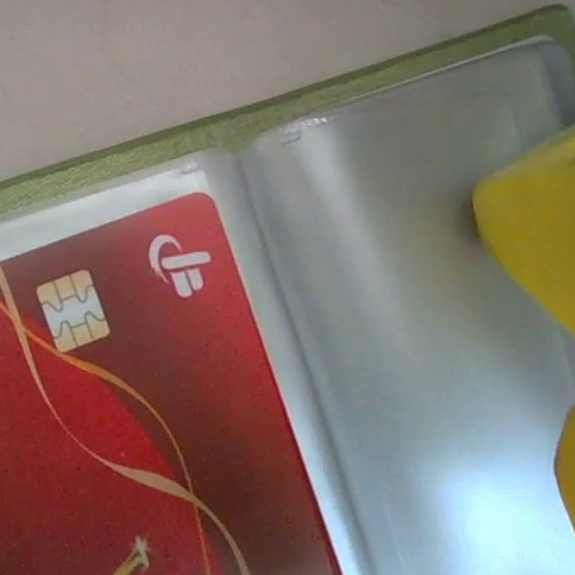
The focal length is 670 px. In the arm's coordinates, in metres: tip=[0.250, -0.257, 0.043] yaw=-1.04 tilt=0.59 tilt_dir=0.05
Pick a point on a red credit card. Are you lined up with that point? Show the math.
Red credit card: pixel (85, 388)
Spot straight below the gripper: (201, 419)
Gap right in the image: about -0.018 m
Gap up in the image: about 0.006 m
Image right, in the arm's axes = (cos(yaw), sin(yaw)) = (cos(-1.04), sin(-1.04)) = (0.506, -0.862)
Image up, in the arm's axes = (-sin(yaw), cos(yaw)) = (0.862, 0.506)
Move = gap right * image right + gap up * image up = -0.018 * (0.506, -0.862) + 0.006 * (0.862, 0.506) = (-0.004, 0.019) m
Target = tip + move = (0.250, -0.257) + (-0.004, 0.019) = (0.246, -0.238) m
Distance to move = sqrt((-0.004)^2 + 0.019^2) = 0.019 m
Lined up (within 0.02 m)? 0.019 < 0.02, so yes
